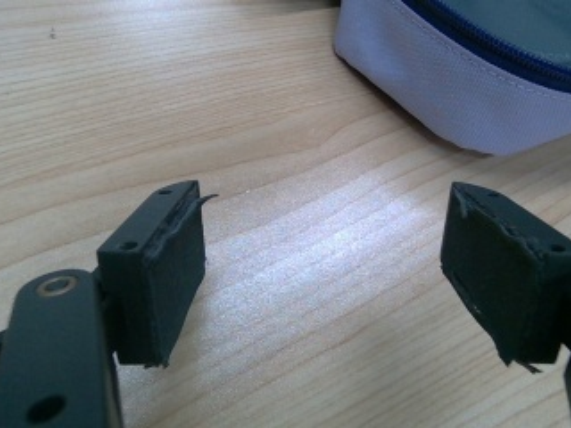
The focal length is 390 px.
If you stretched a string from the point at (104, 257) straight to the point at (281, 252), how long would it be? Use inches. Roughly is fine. It comes to 3 in.
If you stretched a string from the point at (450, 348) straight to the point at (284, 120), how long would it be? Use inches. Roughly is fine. It comes to 4 in.
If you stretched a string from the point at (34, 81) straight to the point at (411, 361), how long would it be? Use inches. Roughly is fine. It comes to 6 in.
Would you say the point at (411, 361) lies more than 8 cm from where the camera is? Yes
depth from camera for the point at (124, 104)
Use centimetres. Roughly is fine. The depth is 14 cm.
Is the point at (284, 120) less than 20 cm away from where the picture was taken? Yes
